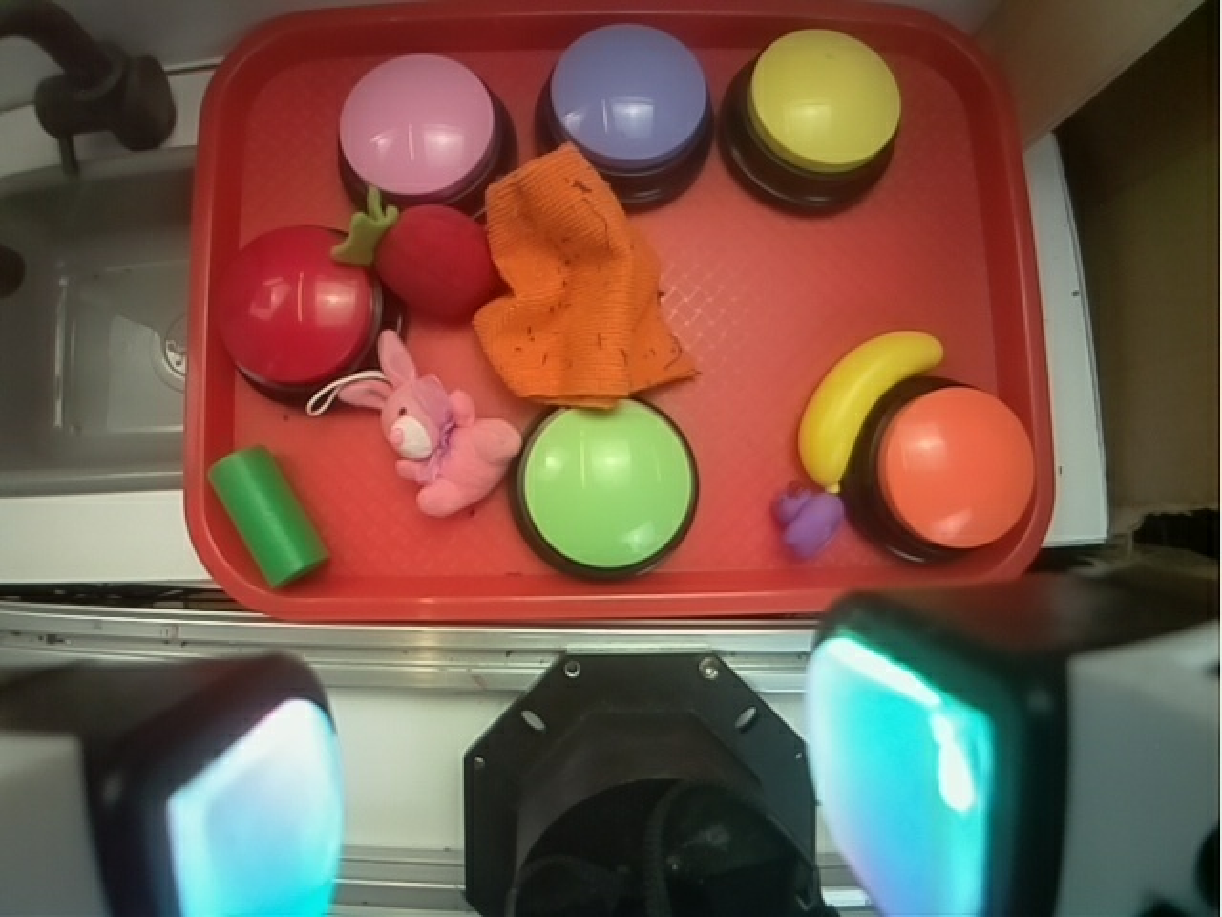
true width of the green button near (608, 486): 0.08 m.
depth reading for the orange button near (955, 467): 0.26 m.
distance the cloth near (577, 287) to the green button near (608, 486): 0.08 m.
